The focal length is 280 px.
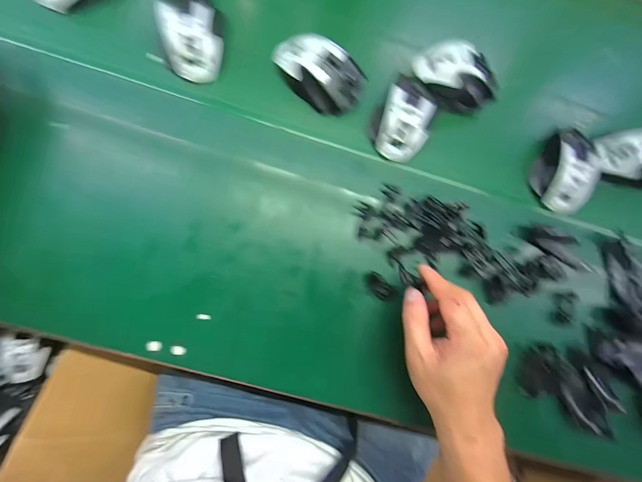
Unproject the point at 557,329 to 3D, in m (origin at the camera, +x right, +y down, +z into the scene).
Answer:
(0.295, 0.111, 0.355)

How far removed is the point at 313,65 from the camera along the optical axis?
1.121ft

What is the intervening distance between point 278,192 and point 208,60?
0.180 m

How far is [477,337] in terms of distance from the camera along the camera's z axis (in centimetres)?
25.5

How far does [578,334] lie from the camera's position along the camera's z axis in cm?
35.3

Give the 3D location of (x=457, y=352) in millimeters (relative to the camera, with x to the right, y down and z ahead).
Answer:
(123, 100, 256)

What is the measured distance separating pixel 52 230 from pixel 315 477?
16.42 inches

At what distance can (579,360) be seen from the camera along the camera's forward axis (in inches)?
13.77

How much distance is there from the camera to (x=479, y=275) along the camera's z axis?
342mm

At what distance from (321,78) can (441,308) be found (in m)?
0.294

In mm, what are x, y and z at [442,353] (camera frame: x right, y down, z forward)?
(113, 105, 265)

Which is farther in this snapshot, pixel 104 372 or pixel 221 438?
pixel 104 372

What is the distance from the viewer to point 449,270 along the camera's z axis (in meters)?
0.351

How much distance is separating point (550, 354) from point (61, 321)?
22.91 inches

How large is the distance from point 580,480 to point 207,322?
946 millimetres

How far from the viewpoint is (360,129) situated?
1.231 feet

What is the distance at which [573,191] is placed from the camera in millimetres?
366

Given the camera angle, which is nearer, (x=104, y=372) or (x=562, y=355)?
(x=562, y=355)

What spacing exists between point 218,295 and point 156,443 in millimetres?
244

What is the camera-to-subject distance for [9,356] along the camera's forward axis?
1.459 ft

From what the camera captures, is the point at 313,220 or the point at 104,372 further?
the point at 104,372
